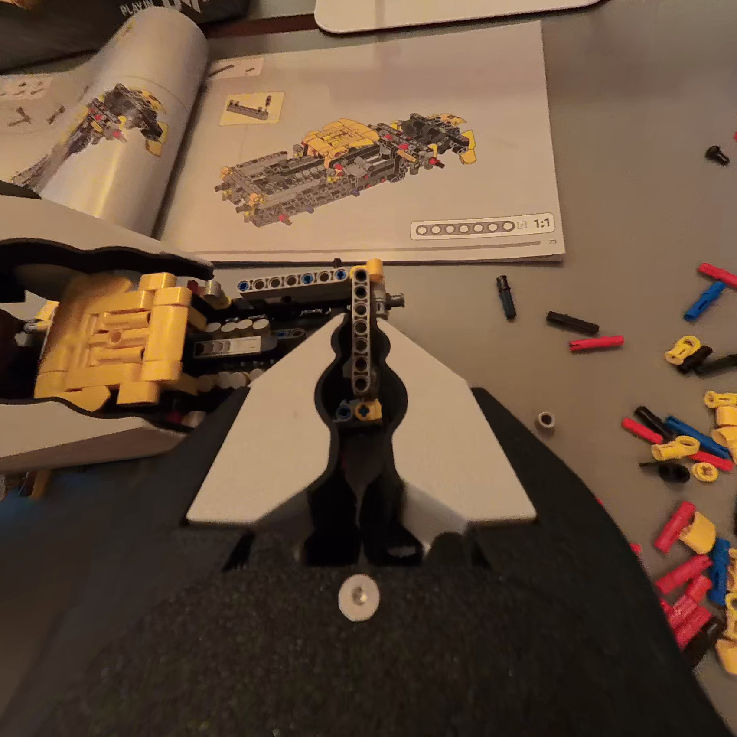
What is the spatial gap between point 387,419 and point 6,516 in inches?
8.65

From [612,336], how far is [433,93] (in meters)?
0.20

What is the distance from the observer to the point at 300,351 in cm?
11.0

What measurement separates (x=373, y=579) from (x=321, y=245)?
0.643 ft

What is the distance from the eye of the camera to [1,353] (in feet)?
0.51

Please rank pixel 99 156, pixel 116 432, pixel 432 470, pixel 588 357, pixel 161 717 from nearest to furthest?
1. pixel 161 717
2. pixel 432 470
3. pixel 116 432
4. pixel 588 357
5. pixel 99 156

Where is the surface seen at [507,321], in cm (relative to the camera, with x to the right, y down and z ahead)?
(7.4, -2.6, 18.6)

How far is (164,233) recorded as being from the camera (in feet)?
0.76

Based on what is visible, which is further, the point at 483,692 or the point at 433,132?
the point at 433,132

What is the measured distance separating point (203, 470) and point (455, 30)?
1.122 ft

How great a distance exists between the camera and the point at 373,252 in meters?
0.21

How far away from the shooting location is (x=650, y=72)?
216mm

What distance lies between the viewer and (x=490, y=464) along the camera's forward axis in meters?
0.07

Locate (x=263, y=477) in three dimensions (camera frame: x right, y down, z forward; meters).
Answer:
(-0.022, 0.022, 0.072)

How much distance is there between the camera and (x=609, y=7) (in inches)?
9.30

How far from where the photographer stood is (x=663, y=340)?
171 millimetres

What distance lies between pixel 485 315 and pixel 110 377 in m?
0.17

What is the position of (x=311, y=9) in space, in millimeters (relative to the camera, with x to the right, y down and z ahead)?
(-49, -304, 285)

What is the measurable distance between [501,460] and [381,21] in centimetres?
34.5

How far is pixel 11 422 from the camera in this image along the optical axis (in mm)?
108

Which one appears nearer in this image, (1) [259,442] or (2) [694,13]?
(1) [259,442]

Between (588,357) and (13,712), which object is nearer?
(13,712)

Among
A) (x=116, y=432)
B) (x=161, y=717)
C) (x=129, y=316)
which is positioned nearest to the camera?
(x=161, y=717)
